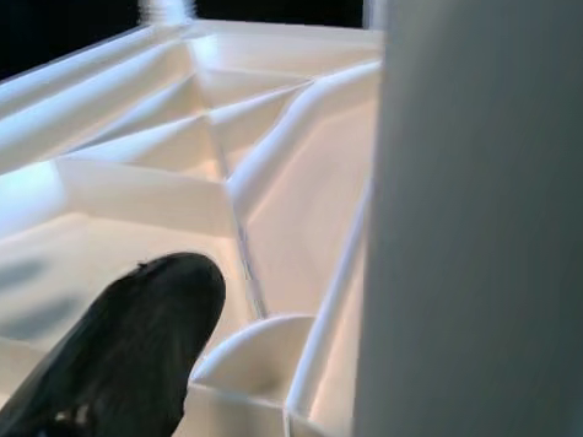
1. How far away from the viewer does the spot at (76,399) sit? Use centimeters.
6.2 centimeters.
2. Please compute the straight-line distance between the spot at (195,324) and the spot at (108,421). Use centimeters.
2.7 centimeters.
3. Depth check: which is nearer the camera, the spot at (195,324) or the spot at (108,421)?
The spot at (108,421).
